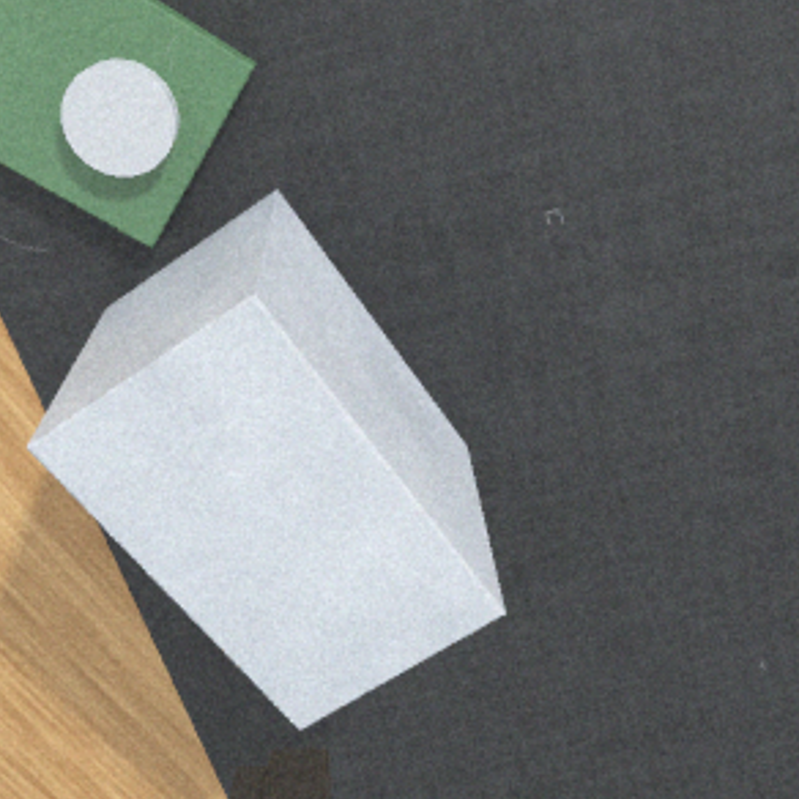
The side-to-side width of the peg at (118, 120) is 1.0 inches.
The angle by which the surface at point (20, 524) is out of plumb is 90 deg.
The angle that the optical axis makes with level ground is 65 deg.
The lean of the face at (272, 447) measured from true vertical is 90 deg.
